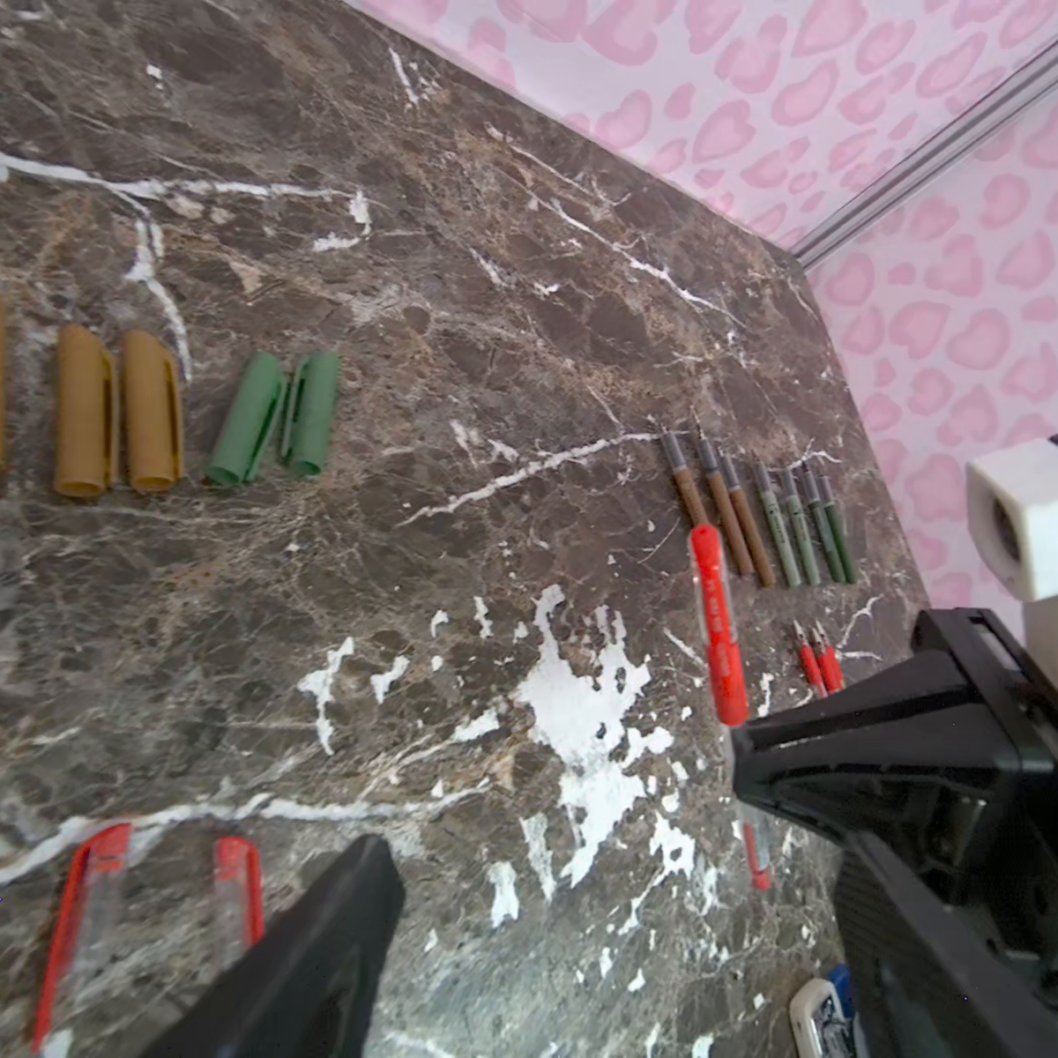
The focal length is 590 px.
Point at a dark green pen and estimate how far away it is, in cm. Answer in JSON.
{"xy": [830, 504], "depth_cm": 62.6}
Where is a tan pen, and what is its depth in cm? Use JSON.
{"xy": [706, 450], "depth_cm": 49.1}
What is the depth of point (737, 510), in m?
0.500
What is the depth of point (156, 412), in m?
0.221
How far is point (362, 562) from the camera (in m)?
0.269
